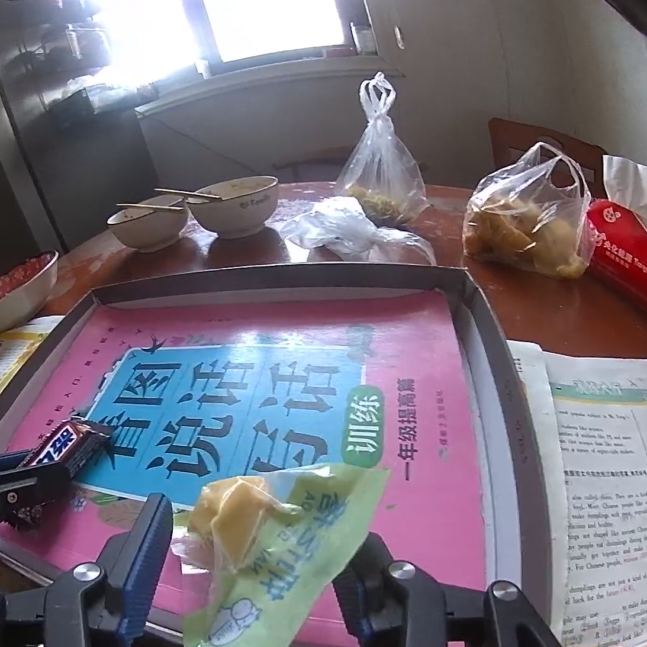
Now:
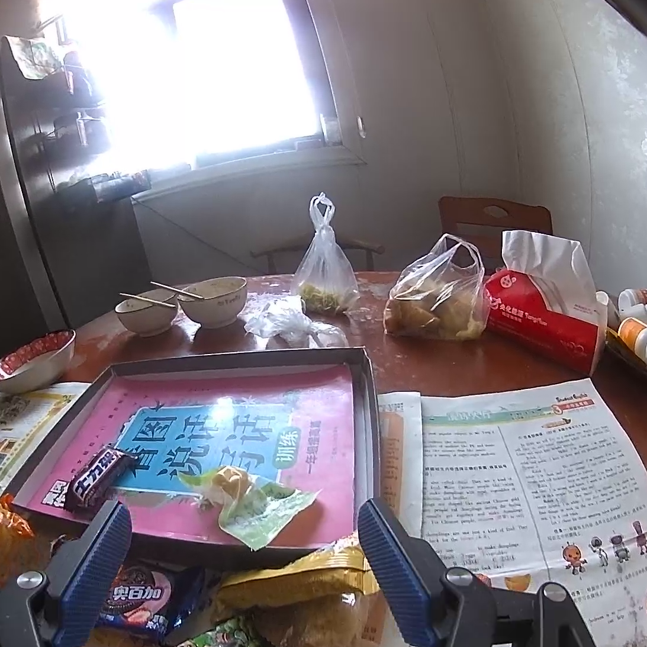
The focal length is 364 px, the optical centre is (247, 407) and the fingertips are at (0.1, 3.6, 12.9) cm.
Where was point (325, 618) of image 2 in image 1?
out of view
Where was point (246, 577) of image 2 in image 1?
out of view
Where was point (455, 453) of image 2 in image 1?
[593, 447]
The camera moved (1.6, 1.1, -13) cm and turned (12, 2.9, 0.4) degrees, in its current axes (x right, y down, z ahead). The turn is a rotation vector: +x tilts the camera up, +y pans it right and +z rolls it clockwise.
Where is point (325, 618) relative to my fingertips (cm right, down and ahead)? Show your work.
In image 1: out of view, so can't triangulate
Estimated depth ≈ 15.6 cm
Right of the camera ≈ 3.9 cm
Down from the camera ≈ 10.4 cm
From the fingertips = (right, down, depth) - fingertips = (3.9, 10.4, 15.6) - (0.1, 3.6, 12.9) = (3.8, 6.8, 2.7) cm
Between the fingers? no
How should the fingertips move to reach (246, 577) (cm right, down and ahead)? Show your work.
In image 1: out of view, so can't triangulate
Estimated depth ≈ 18.2 cm
Right of the camera ≈ 0.0 cm
Down from the camera ≈ 9.2 cm
From the fingertips = (right, down, depth) - fingertips = (0.0, 9.2, 18.2) - (0.1, 3.6, 12.9) = (-0.1, 5.6, 5.3) cm
Between the fingers? no
